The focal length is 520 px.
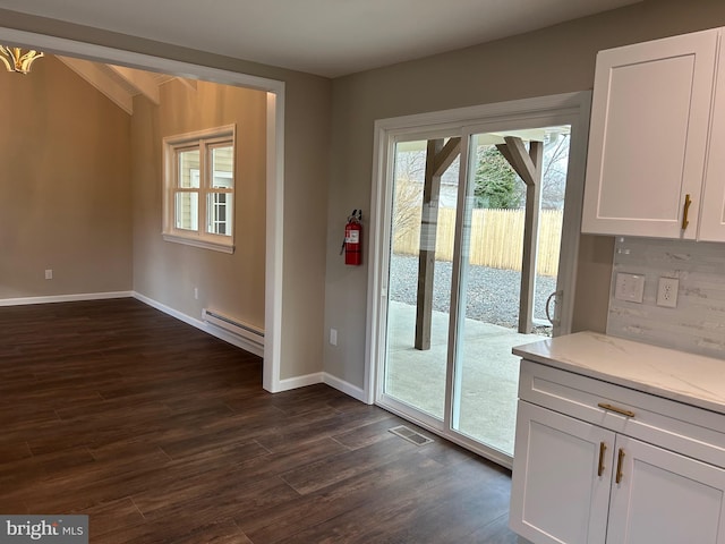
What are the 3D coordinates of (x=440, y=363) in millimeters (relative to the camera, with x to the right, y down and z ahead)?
(524, 616, 3537)

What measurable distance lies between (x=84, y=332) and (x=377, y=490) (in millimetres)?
4293

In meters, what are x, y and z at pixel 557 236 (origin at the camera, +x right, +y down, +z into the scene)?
(1.04, -0.19, 2.78)

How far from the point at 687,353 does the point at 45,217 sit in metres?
7.41

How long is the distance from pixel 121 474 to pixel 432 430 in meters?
1.90

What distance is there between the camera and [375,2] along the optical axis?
254cm

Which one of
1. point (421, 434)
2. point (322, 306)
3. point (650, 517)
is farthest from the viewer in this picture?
point (322, 306)

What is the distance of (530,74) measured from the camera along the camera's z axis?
111 inches

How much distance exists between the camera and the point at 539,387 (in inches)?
84.8

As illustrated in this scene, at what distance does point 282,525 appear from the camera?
2447mm

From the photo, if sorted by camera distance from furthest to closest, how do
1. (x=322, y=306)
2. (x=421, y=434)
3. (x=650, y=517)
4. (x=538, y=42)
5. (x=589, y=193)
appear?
(x=322, y=306)
(x=421, y=434)
(x=538, y=42)
(x=589, y=193)
(x=650, y=517)

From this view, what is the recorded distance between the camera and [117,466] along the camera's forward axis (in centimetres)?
293

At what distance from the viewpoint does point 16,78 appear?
655cm

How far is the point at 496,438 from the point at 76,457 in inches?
96.8

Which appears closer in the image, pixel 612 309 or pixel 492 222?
pixel 612 309

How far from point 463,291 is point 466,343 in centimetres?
33

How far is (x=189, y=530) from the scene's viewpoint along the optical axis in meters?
2.38

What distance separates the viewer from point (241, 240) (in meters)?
5.28

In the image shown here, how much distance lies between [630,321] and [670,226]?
60 cm

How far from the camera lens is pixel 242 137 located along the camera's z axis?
5129 mm

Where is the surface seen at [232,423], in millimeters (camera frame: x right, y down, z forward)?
(-881, 1027, 3555)

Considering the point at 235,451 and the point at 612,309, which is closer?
the point at 612,309
